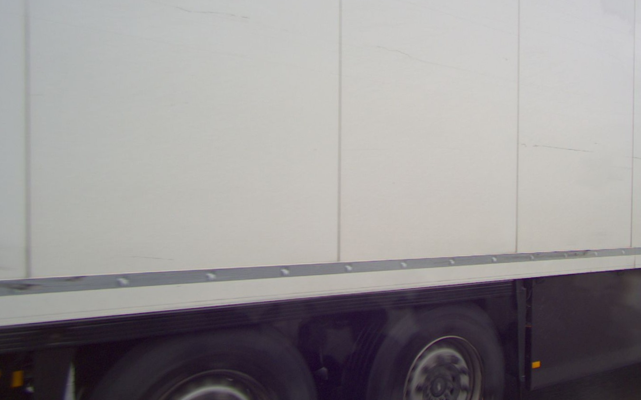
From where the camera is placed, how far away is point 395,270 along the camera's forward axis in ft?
7.60

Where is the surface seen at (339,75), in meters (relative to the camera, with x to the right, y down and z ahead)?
(0.10, -0.57, 2.22)

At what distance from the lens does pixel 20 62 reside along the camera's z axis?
1744 millimetres

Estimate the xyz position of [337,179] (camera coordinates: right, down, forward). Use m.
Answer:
(0.09, -0.09, 2.23)

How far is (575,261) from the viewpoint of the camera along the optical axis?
2.95m

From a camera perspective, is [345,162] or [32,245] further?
[345,162]

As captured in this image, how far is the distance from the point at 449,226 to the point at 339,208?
709mm

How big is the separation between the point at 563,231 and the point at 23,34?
3004mm

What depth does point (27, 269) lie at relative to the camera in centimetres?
174

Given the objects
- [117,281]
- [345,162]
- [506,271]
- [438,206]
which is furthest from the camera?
[506,271]

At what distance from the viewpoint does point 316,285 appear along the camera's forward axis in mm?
2150

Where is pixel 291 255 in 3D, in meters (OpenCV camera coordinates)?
(-0.12, 0.24, 2.09)

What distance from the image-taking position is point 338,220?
2.24 meters

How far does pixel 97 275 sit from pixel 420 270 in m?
1.47

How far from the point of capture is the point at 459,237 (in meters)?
2.59

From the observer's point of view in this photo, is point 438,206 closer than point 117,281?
No

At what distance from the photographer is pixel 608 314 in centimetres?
285

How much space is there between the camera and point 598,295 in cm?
306

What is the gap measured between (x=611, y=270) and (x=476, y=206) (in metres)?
1.30

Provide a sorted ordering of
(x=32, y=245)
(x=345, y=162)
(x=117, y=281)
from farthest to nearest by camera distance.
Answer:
(x=345, y=162)
(x=117, y=281)
(x=32, y=245)

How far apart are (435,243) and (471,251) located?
1.14 ft

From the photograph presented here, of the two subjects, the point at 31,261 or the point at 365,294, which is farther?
the point at 365,294

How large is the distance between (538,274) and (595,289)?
74cm
